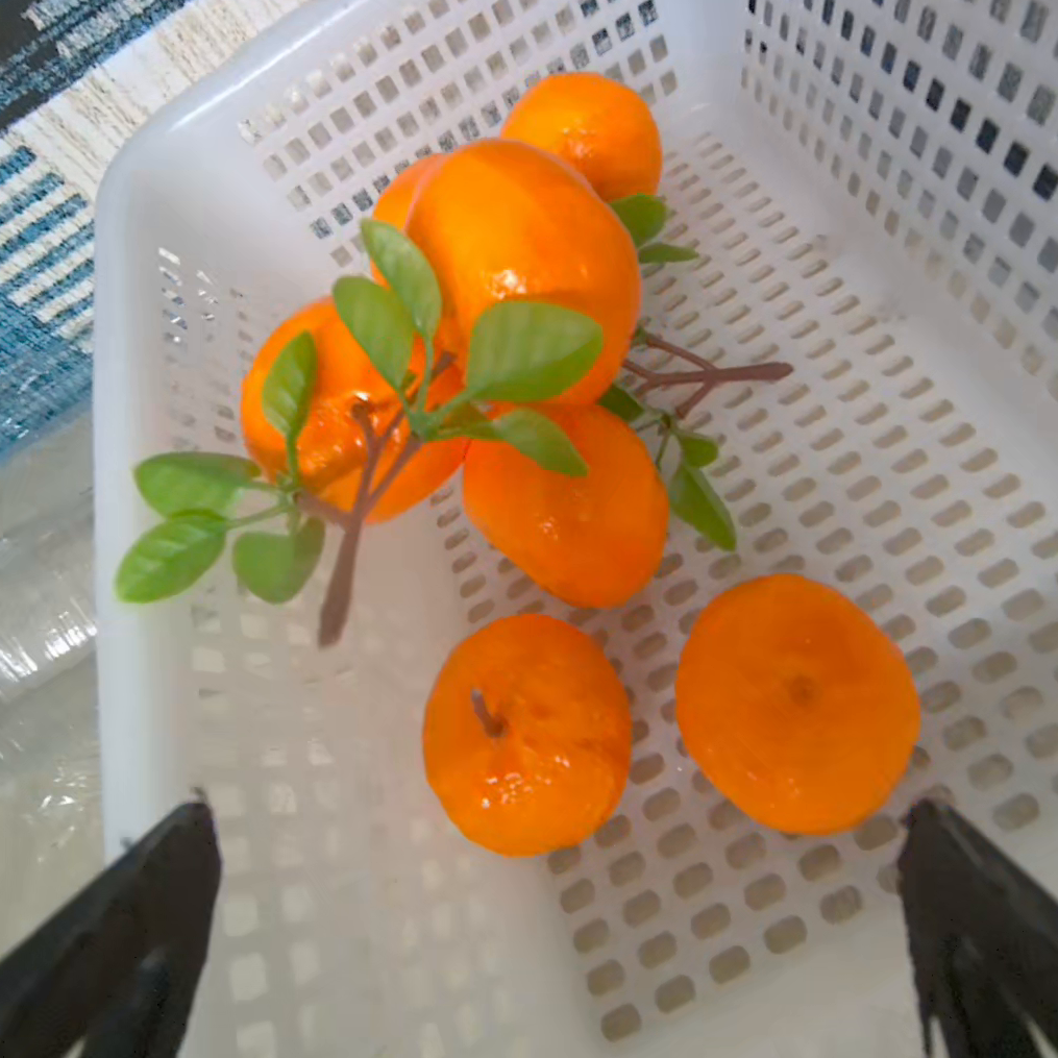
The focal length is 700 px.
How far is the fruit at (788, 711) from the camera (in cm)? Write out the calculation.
Actual size ≈ 5.2 cm
Edges: (715, 785), (876, 624)
Apparent size = √((876 - 715)² + (785 - 624)²) = 228 px
Depth = focal length × actual size / apparent size = 700 × 5.2 / 228 = 16.0 cm
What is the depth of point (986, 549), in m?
0.198
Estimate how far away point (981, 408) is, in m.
0.214
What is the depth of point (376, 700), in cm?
20.1
